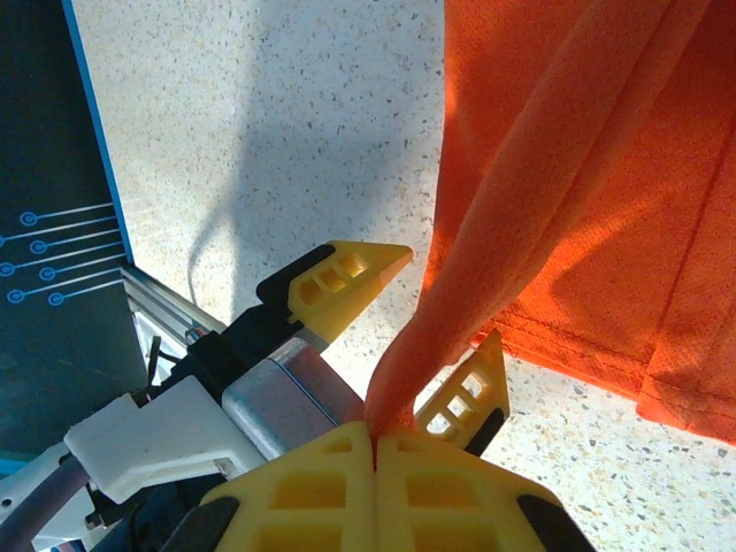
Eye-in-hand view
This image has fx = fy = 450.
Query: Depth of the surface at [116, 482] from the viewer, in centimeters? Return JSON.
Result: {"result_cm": 14.4}
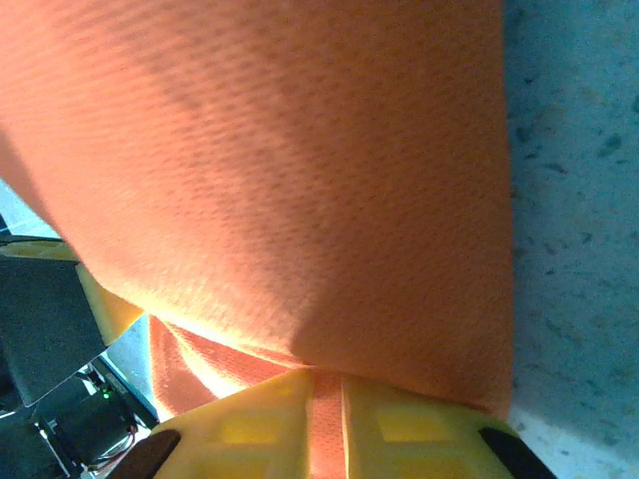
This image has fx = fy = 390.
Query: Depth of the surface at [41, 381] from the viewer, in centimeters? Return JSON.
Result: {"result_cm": 14.5}
